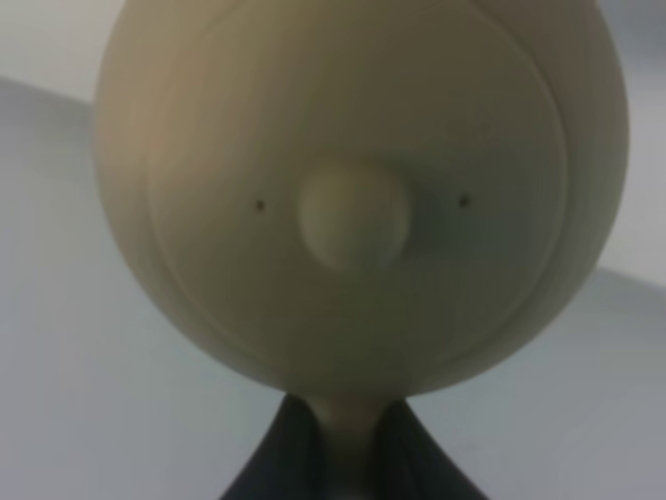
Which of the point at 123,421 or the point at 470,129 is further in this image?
the point at 123,421

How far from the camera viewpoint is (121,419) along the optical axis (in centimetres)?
28.3

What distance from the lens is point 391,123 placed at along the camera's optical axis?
0.083 m

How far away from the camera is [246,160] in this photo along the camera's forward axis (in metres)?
0.086

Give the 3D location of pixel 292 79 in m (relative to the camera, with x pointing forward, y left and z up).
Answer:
(0.081, 0.005, 0.021)

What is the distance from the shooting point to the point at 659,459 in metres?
0.349

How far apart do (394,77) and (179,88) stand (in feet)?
0.094

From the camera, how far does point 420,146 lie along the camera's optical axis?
0.084 meters

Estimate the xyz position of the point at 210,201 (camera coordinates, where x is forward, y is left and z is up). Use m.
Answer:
(0.089, 0.017, 0.006)

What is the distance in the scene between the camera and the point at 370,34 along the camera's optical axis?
0.080 metres

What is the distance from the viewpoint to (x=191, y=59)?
0.275ft

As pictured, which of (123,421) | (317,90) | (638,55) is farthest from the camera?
(123,421)

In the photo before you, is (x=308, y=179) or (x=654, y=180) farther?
(x=654, y=180)

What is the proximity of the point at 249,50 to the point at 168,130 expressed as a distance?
0.63 inches

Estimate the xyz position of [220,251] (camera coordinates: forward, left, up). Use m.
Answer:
(0.092, 0.016, -0.001)

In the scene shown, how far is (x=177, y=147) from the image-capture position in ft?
0.286

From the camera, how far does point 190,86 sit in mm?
85

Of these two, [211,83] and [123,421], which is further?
[123,421]

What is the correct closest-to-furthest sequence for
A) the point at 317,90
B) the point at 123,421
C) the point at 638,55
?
the point at 317,90
the point at 638,55
the point at 123,421

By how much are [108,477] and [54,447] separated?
0.027 m

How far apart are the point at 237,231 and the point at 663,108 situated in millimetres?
162
